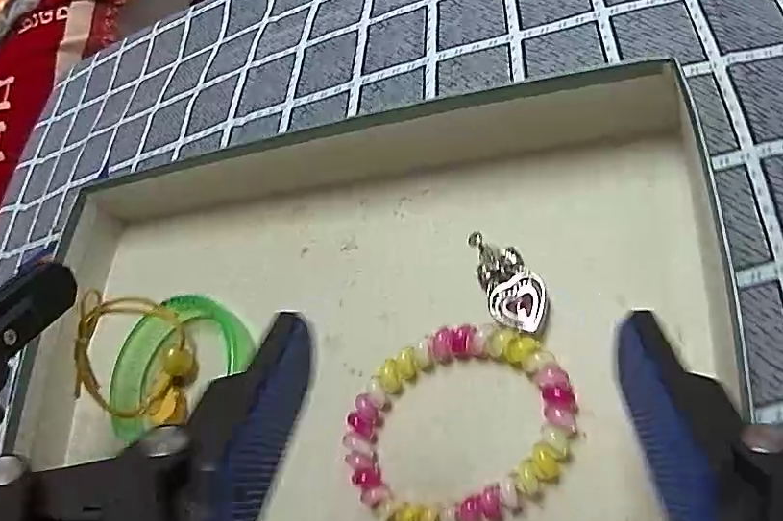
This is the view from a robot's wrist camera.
Tell me the width of the heart pendant in the real world. I need it in centimetres. Reply in plain English. For the heart pendant, the width is 1.9 cm.
